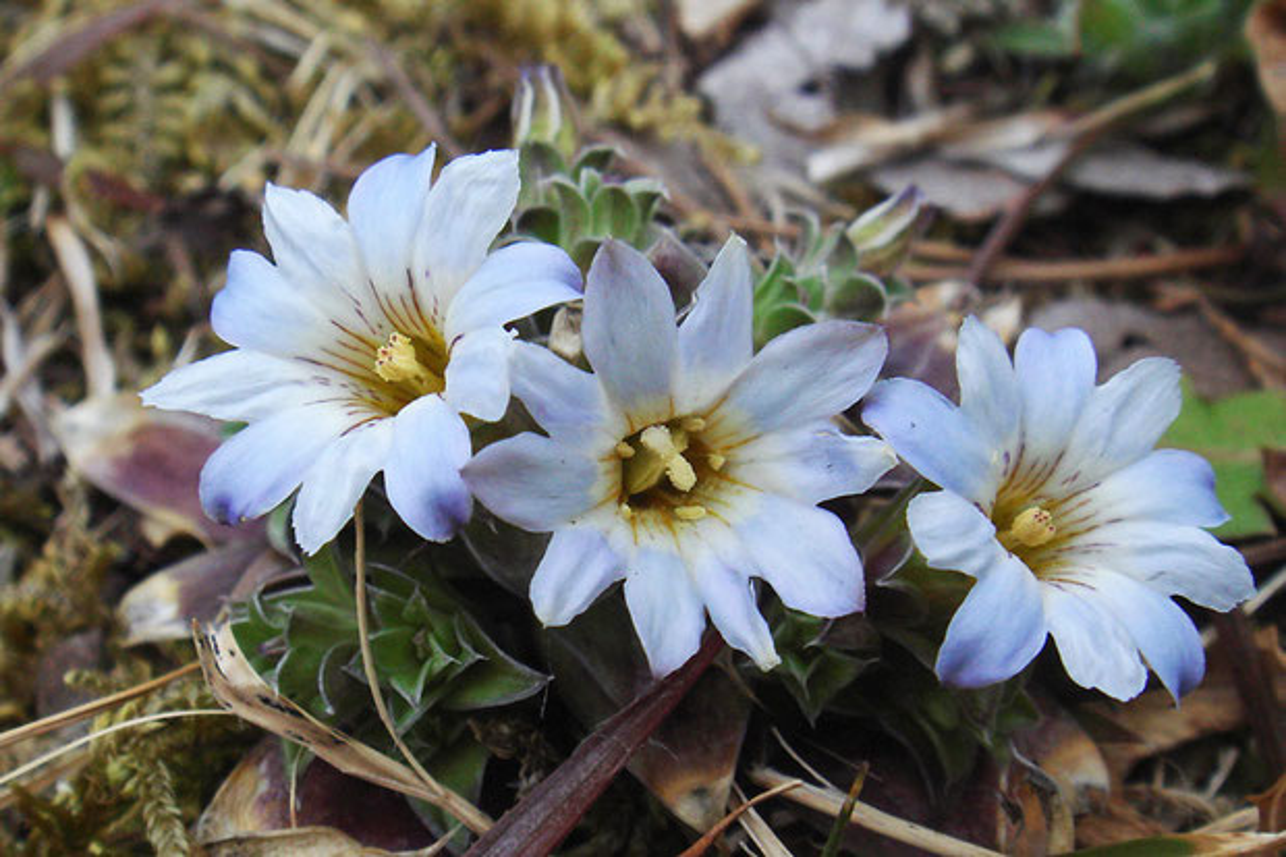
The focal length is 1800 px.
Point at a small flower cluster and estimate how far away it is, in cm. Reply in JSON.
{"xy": [691, 440], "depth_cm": 9.4}
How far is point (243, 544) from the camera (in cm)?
11.3
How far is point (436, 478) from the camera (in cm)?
8.4
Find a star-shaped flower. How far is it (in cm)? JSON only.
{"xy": [689, 459], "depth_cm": 9.5}
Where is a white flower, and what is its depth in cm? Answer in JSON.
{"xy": [368, 343], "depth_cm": 9.7}
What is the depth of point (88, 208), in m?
0.140
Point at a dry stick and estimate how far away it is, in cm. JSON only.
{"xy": [1085, 266], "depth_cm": 14.3}
